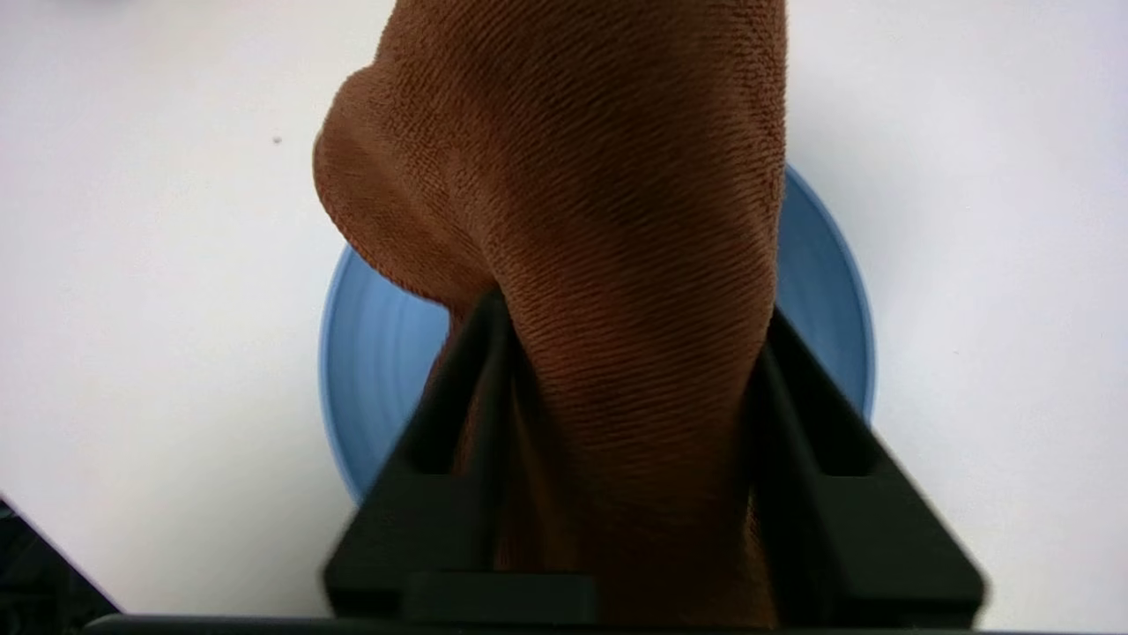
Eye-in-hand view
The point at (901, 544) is 15.7 centimeters above the table.
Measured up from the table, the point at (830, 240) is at 2.8 centimeters.
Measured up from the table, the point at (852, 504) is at 15.2 centimeters.
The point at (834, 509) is 15.3 centimeters above the table.
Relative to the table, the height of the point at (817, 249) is 2.3 centimeters.
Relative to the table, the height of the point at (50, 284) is 0.0 centimeters.
